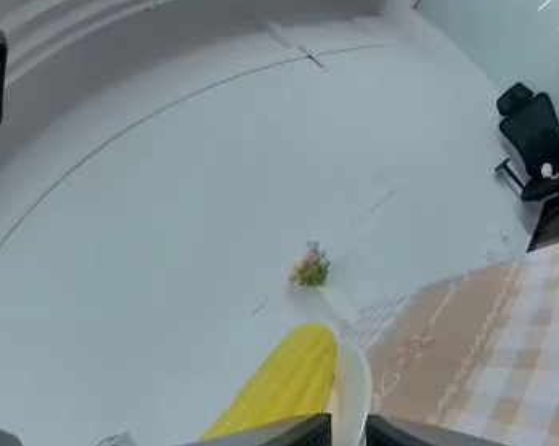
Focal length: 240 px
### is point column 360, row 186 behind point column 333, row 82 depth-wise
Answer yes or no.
no

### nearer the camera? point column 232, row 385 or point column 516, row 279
point column 516, row 279

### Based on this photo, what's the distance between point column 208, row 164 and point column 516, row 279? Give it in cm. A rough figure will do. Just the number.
119

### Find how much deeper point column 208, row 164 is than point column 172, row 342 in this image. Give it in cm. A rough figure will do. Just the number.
32

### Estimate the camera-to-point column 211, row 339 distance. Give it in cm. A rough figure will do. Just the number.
86

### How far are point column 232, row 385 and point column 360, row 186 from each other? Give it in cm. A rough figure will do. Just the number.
106

